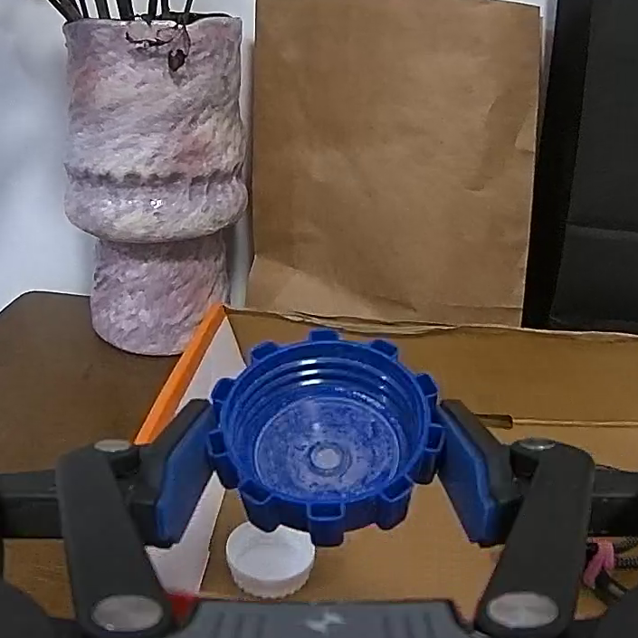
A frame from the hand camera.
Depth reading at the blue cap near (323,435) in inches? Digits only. 5.8
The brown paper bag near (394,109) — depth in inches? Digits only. 17.9
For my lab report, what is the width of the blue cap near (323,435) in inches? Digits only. 1.8
